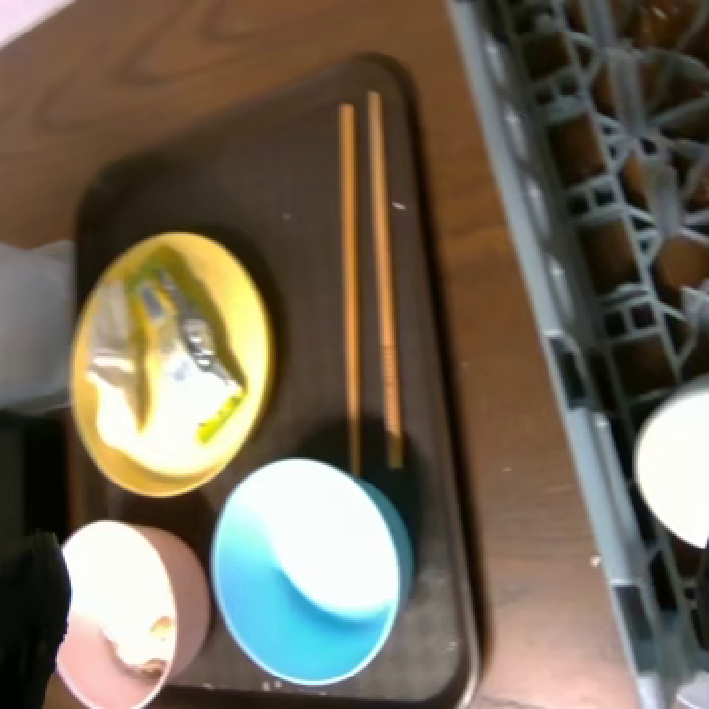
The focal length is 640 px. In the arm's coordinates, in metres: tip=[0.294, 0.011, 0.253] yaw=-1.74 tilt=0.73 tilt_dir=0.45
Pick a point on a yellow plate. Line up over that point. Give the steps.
Yellow plate: at (211, 264)
Where the gripper would land: (609, 486)
Gap right in the picture: about -0.254 m
Gap up in the picture: about 0.142 m
Picture right, in the arm's axes = (cos(yaw), sin(yaw)) = (cos(-1.74), sin(-1.74)) = (-0.168, -0.986)
Picture up, in the arm's axes = (-sin(yaw), cos(yaw)) = (0.986, -0.168)
Move = gap right * picture right + gap up * picture up = -0.254 * (-0.168, -0.986) + 0.142 * (0.986, -0.168) = (0.183, 0.227) m
Goal = tip + move = (0.294, 0.011) + (0.183, 0.227) = (0.477, 0.238) m
Distance to move = sqrt(0.183^2 + 0.227^2) = 0.292 m
Lined up before moving (within 0.02 m)? 0.292 >= 0.02, so no
